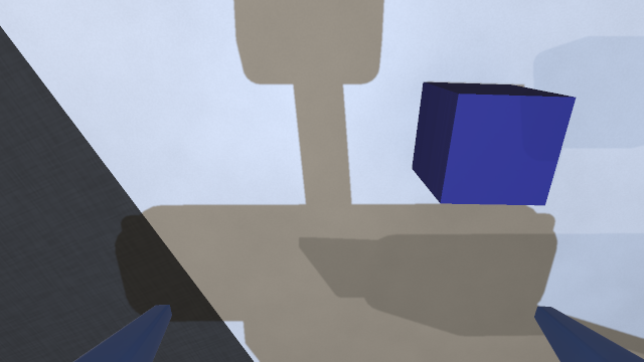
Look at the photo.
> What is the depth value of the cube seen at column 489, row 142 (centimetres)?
approximately 11.3 centimetres
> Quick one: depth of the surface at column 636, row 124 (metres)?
approximately 0.151 metres
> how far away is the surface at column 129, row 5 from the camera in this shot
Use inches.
approximately 5.1 inches
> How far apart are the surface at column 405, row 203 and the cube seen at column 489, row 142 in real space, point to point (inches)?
approximately 2.2 inches
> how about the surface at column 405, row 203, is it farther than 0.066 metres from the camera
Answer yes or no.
yes
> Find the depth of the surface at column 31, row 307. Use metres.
approximately 0.176 metres
